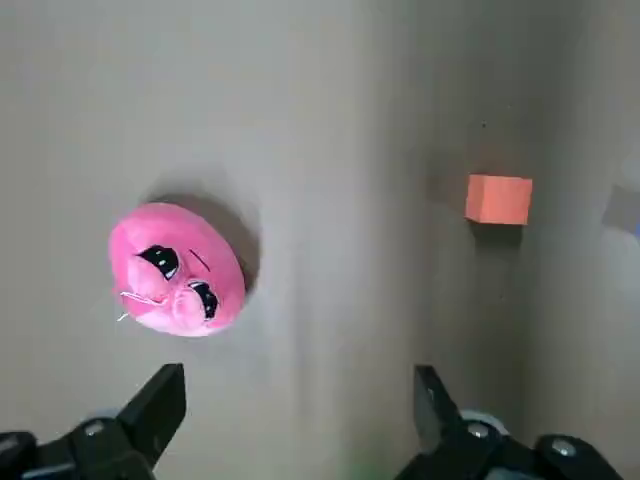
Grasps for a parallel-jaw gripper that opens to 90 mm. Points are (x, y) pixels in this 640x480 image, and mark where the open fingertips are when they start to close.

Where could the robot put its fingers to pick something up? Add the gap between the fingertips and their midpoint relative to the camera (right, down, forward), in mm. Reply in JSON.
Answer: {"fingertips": [[489, 224], [500, 172]], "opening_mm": 74, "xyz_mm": [241, -65, 538]}

